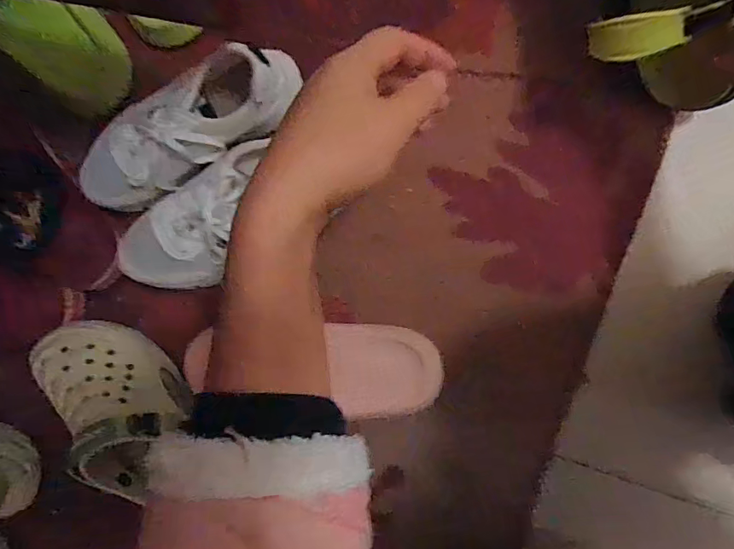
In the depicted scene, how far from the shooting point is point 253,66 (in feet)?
1.35

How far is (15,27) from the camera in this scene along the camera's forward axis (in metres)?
0.47

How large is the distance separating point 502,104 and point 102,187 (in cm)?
41.2

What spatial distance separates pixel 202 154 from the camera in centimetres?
44.6

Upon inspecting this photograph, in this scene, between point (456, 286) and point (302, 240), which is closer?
point (302, 240)

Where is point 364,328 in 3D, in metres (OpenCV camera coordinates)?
(-0.002, 0.052, 0.458)

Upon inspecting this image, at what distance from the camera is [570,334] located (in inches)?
18.97

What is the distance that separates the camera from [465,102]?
18.63 inches

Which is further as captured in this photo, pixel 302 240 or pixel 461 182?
pixel 461 182

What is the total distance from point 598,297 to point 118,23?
0.58 metres

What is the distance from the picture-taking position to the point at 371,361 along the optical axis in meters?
0.46

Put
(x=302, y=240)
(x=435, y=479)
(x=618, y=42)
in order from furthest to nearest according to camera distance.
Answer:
(x=435, y=479)
(x=618, y=42)
(x=302, y=240)

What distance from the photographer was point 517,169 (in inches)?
18.87

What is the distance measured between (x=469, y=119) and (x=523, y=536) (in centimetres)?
40.5

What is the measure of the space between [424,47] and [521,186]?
0.26 meters

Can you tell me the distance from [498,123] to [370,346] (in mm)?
255

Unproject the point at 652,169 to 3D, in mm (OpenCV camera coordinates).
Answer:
(274, -101, 459)

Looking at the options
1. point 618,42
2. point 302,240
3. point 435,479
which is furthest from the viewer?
point 435,479

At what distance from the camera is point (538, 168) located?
1.562 feet

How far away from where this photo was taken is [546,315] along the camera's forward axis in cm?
48.5

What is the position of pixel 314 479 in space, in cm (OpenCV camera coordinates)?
(-2.0, 7.8, 18.1)

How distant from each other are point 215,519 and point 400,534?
30.6cm
